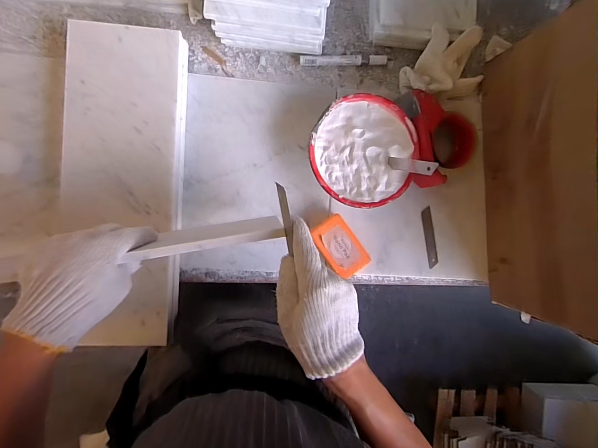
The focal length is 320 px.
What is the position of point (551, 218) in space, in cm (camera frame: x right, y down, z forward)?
(32.6, -0.8, 41.7)

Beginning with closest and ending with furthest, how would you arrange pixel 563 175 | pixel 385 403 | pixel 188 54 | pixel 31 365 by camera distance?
1. pixel 31 365
2. pixel 385 403
3. pixel 563 175
4. pixel 188 54

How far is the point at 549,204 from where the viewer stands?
41.7 centimetres

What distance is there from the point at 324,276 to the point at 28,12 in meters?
0.599

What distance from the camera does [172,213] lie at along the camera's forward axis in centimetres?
47.5

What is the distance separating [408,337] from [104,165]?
1.271 meters

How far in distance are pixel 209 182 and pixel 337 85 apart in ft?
0.870

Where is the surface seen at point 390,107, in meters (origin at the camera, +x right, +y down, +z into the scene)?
(0.140, -0.179, 0.494)

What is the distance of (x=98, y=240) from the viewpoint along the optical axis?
0.958ft

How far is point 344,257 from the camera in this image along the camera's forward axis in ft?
1.652

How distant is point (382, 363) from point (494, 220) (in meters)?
0.968

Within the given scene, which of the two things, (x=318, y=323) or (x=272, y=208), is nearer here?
(x=318, y=323)

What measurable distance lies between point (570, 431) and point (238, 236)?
1517 millimetres

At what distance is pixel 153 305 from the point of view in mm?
465

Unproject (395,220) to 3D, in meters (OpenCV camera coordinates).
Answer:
(0.161, -0.006, 0.540)

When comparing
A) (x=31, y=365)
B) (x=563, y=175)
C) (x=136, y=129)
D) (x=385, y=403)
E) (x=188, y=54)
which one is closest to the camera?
(x=31, y=365)

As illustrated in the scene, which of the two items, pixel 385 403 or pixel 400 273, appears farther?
pixel 400 273

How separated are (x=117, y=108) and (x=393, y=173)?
41.2 centimetres

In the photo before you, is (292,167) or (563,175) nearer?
(563,175)

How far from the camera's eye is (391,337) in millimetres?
1331

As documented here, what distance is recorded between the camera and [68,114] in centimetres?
44.6

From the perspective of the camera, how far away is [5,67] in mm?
487

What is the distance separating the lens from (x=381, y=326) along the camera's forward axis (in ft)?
4.378
